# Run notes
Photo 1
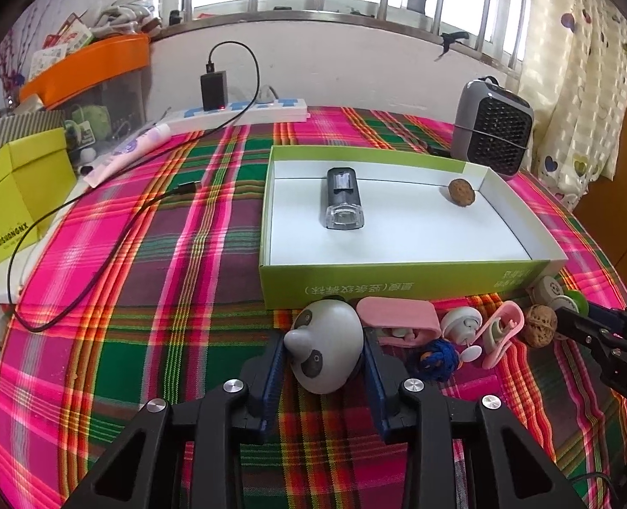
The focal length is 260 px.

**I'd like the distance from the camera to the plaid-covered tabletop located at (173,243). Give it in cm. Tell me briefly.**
17.7 cm or so.

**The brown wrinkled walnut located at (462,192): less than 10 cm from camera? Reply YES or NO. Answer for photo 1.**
NO.

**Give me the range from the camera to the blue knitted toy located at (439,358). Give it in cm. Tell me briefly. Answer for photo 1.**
Around 10.5 cm.

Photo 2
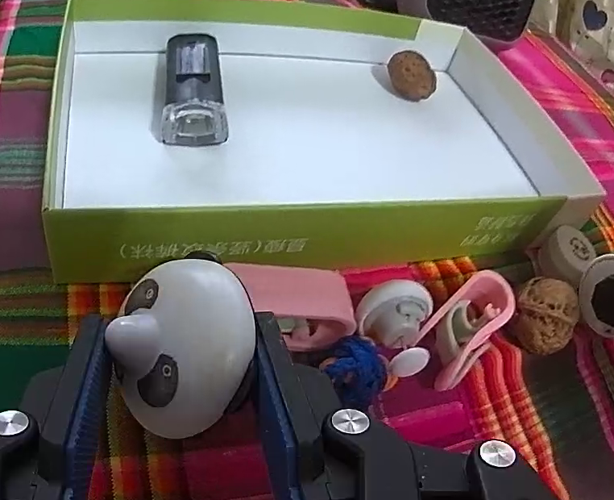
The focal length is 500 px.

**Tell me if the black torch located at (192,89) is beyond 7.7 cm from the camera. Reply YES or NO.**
YES.

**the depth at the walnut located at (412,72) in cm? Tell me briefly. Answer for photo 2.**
Around 25.6 cm.

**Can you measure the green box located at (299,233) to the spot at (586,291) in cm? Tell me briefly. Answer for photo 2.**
roughly 12.7 cm

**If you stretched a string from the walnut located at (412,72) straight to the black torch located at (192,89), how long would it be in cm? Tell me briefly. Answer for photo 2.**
Approximately 12.8 cm.

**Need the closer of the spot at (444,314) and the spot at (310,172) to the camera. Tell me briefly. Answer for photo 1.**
It's the spot at (444,314).

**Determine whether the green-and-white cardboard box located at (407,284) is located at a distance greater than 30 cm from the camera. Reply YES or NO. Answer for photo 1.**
NO.

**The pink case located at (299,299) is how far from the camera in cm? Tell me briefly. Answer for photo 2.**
Approximately 14.3 cm.

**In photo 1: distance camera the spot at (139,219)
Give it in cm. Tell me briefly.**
I'd say 19.7 cm.

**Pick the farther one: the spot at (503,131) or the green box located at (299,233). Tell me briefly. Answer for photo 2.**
The spot at (503,131) sits farther back.

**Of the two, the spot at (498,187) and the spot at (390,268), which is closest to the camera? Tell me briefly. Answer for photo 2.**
The spot at (390,268) is nearer the lens.

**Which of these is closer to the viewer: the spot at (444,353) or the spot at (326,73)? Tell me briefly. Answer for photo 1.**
The nearer one is the spot at (444,353).

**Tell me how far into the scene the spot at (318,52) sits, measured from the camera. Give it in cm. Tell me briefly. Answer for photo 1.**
About 43.4 cm.

